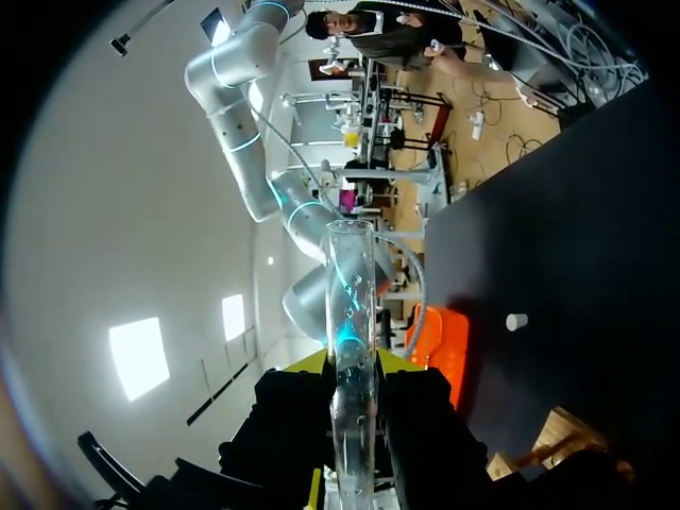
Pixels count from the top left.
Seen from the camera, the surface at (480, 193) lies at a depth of 1.1 feet.
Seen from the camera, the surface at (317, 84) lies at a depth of 15.7 feet.
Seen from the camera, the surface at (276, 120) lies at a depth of 13.4 feet.
